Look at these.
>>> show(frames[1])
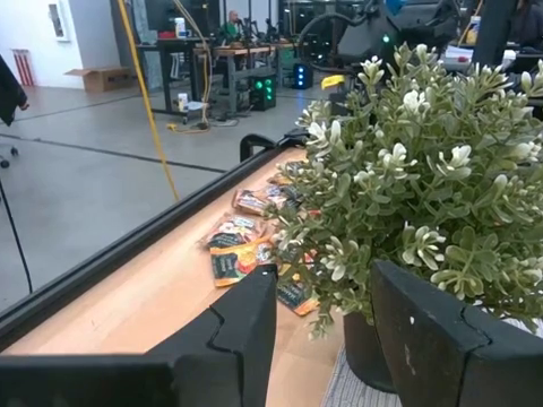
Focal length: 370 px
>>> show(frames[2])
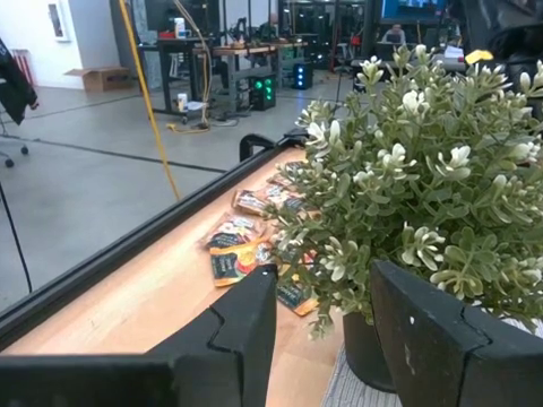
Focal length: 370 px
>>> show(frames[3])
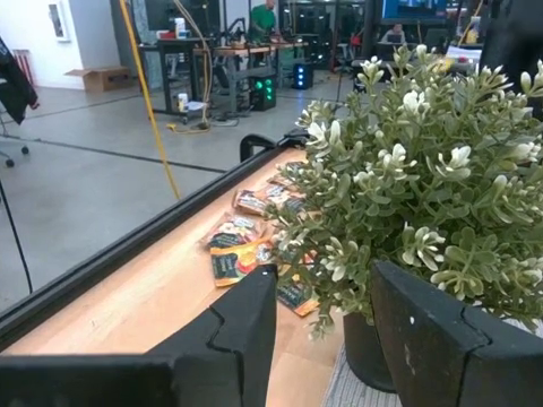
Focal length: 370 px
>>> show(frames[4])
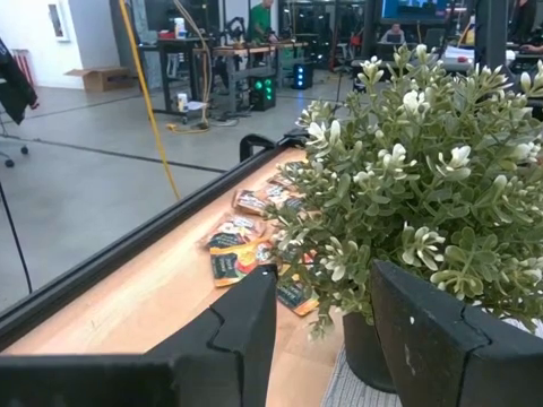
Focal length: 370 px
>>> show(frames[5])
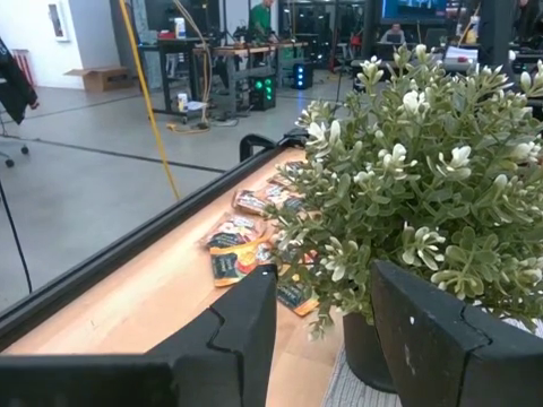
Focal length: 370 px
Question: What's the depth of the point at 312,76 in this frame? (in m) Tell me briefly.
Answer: Somewhere near 5.25m.

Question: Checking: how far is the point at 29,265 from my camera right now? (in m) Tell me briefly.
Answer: Roughly 1.82m.

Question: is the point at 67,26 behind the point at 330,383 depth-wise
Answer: yep

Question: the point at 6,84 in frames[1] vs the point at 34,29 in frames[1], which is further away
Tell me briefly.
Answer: The point at 34,29 in frames[1] is further.

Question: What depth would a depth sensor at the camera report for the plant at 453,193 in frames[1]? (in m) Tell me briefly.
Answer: Around 0.15m.

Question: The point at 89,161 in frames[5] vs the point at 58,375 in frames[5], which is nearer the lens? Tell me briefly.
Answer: Closer: the point at 58,375 in frames[5]

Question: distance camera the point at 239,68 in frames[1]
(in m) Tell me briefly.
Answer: About 4.41m.

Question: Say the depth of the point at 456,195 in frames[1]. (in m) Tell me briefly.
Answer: Around 0.15m.

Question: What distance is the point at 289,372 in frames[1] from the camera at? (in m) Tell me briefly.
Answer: Estimated at 0.28m.

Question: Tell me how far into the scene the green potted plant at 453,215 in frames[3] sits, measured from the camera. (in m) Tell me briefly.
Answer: 0.15m or so.

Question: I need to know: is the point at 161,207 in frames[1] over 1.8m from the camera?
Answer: yep

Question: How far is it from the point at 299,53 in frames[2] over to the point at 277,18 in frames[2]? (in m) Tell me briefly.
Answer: It's about 0.54m.

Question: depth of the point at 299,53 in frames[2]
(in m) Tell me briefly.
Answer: Around 5.14m.

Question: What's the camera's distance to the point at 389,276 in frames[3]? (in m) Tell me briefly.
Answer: I'd say 0.09m.

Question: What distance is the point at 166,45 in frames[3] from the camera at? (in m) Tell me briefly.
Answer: I'd estimate 3.76m.

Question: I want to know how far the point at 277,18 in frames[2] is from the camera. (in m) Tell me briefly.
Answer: Maybe 4.90m.

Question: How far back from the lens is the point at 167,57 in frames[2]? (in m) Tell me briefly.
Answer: About 3.97m.

